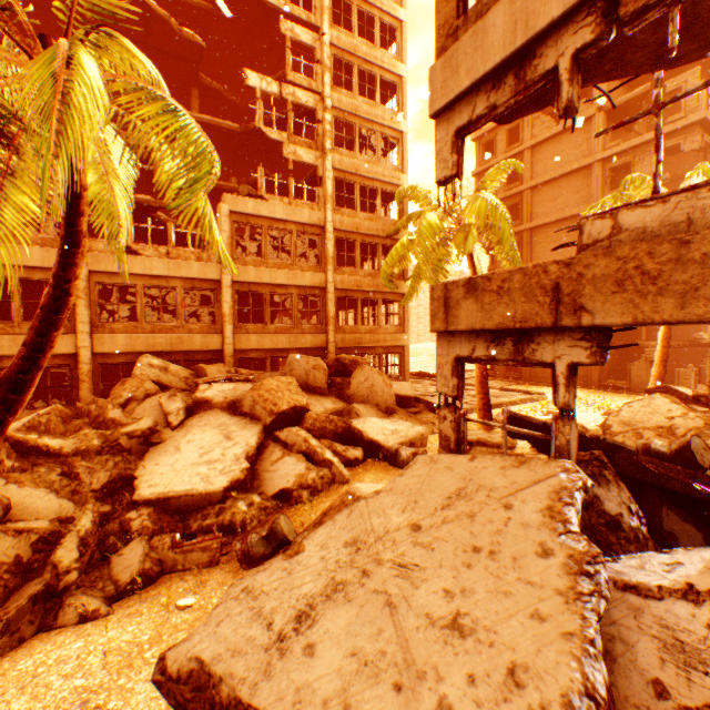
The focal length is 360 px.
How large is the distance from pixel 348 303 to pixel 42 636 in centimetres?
2266

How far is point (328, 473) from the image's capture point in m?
8.27

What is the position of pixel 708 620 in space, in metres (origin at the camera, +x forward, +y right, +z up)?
(2.27, 2.26, -1.70)

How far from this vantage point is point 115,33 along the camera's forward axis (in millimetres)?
5270

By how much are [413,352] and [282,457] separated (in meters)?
43.8

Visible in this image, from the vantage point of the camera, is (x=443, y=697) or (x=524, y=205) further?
(x=524, y=205)

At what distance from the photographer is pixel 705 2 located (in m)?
3.66

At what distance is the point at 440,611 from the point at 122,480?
312 inches

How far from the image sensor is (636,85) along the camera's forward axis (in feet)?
82.9

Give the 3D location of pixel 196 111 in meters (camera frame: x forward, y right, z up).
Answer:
(21.03, -9.37, 14.43)

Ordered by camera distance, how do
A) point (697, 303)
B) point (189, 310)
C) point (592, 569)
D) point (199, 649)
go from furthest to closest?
point (189, 310) → point (697, 303) → point (199, 649) → point (592, 569)

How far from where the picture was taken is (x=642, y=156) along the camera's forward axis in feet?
70.9

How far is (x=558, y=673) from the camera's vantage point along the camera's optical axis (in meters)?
1.73

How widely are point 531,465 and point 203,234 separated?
568 centimetres

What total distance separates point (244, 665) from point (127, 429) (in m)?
8.05

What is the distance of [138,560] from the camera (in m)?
5.80

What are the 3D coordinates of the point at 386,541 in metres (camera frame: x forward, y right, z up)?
(2.84, 0.25, -1.50)

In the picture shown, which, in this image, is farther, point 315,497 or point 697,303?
point 315,497

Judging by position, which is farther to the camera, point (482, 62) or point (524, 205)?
point (524, 205)

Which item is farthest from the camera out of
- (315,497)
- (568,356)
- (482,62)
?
(315,497)

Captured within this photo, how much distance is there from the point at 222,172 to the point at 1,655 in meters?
27.0

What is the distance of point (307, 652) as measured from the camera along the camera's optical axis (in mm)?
2158

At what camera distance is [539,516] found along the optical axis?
105 inches
